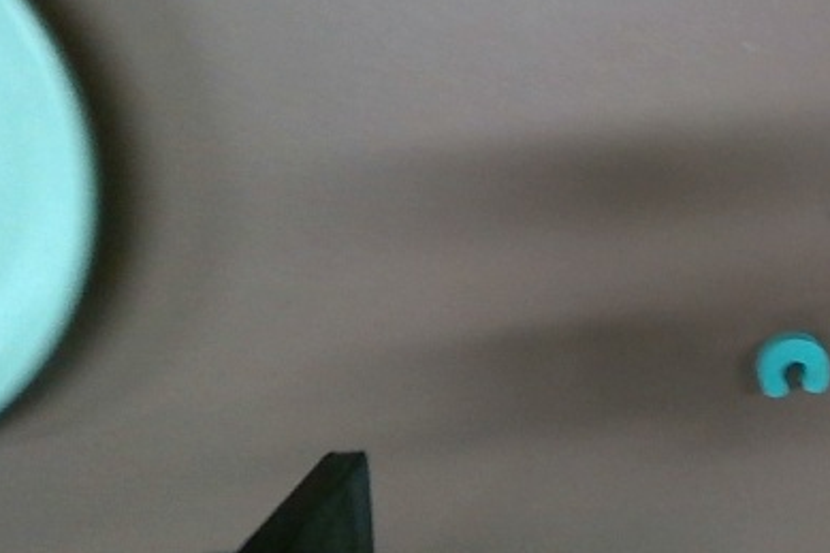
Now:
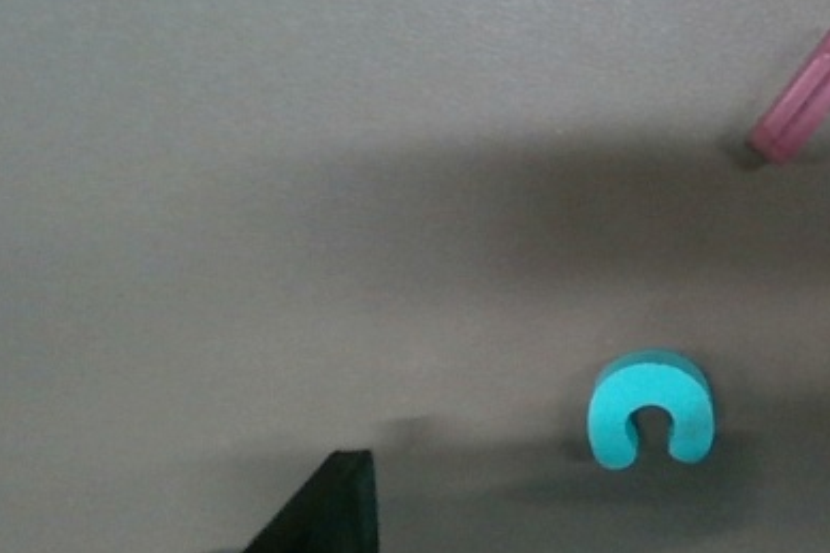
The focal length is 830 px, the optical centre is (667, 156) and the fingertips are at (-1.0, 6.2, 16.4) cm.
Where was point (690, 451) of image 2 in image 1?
[815, 386]
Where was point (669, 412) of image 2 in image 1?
[802, 364]
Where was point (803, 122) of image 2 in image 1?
out of view
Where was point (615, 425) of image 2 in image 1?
[775, 369]
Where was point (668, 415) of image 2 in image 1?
[802, 366]
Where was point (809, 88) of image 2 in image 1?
out of view
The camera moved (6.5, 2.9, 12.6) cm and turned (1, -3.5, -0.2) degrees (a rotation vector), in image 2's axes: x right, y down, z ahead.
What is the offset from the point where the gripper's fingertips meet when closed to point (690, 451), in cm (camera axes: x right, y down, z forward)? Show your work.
Same point in image 1: (815, 386)
Lens distortion: small
With the camera's turn undone = (815, 386) rotated by (-1, 3.5, 0.2) degrees = (868, 405)
Shift in x = 868 - 690 = 178 px
Pixels from centre = 868 - 667 = 201 px
Depth = (focal length * move right - pixels from centre * move ahead) / shift = (830 * 6.5 - 201 * 12.6) / 178 = (5395 - 2532.6) / 178 = 2862.4 / 178 = 16.1 cm
Right of the camera = (x - centre x) * depth / focal length = (690 - 667) * 16.1 / 830 = 0.4 cm
Down from the camera = (y - centre y) * depth / focal length = (451 - 156) * 16.1 / 830 = 5.7 cm
From the fingertips = (right, down, depth) - fingertips = (0.4, 5.7, 16.1) - (-1.0, 6.2, 16.4) = (1.4, -0.5, -0.3) cm
Is that point where the fingertips would close? yes
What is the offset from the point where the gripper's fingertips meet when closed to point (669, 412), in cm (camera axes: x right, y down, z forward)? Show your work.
Same point in image 1: (802, 364)
Lens distortion: small
With the camera's turn undone = (802, 364) rotated by (-1, 3.5, 0.2) degrees = (855, 383)
Shift in x = 855 - 669 = 186 px
Pixels from centre = 855 - 667 = 188 px
Depth = (focal length * move right - pixels from centre * move ahead) / shift = (830 * 6.5 - 188 * 12.6) / 186 = (5395 - 2368.8) / 186 = 3026.2 / 186 = 16.3 cm
Right of the camera = (x - centre x) * depth / focal length = (669 - 667) * 16.3 / 830 = 0.0 cm
Down from the camera = (y - centre y) * depth / focal length = (412 - 156) * 16.3 / 830 = 5.0 cm
From the fingertips = (right, down, depth) - fingertips = (0.0, 5.0, 16.3) - (-1.0, 6.2, 16.4) = (1.0, -1.2, -0.1) cm
Is that point where the fingertips would close? maybe
